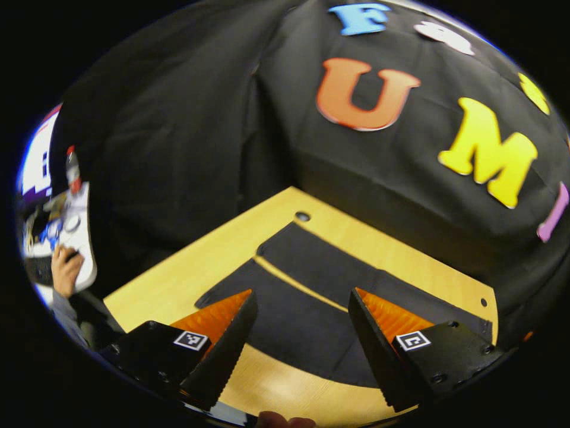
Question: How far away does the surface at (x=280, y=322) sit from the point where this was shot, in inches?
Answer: About 10.8 inches.

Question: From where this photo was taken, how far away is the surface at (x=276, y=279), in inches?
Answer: Looks like 14.0 inches.

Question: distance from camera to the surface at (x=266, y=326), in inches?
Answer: 10.4 inches, roughly.

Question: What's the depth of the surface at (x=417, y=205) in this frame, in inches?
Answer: I'd say 17.8 inches.

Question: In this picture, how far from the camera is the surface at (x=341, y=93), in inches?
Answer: Close to 17.4 inches.

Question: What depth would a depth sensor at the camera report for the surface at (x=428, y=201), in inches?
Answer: The camera is 16.6 inches from the surface at (x=428, y=201).

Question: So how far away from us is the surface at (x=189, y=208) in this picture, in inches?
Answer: The camera is 28.7 inches from the surface at (x=189, y=208).

